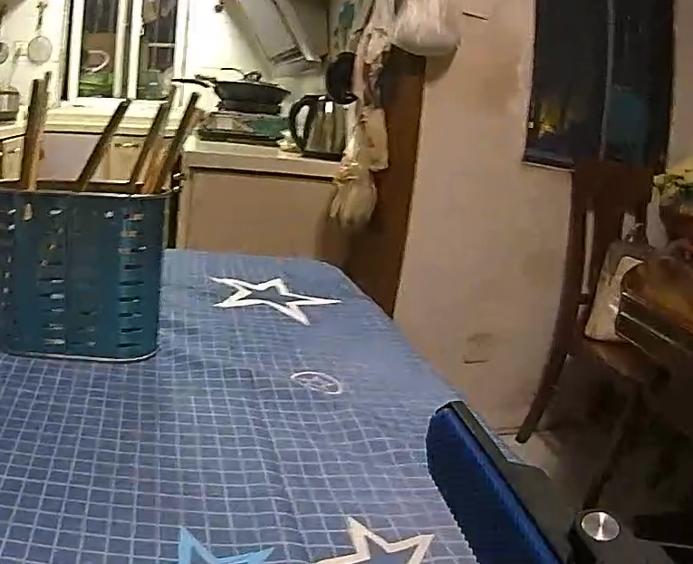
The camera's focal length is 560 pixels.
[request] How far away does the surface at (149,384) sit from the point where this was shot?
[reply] 0.40 m
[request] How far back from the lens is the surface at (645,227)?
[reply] 1.72 m
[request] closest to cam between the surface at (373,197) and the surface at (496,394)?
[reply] the surface at (373,197)
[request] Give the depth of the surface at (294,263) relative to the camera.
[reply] 0.81 m
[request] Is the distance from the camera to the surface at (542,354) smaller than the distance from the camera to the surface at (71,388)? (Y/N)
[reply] N
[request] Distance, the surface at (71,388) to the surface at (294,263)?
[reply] 0.47 m
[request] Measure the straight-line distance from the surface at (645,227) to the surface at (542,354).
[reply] 0.56 m
